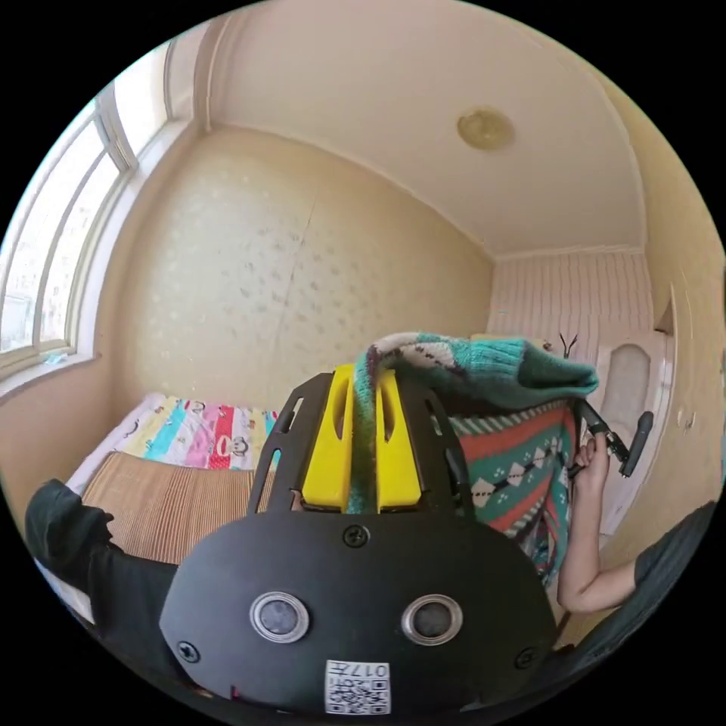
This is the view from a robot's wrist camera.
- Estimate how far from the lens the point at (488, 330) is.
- 2.99 metres
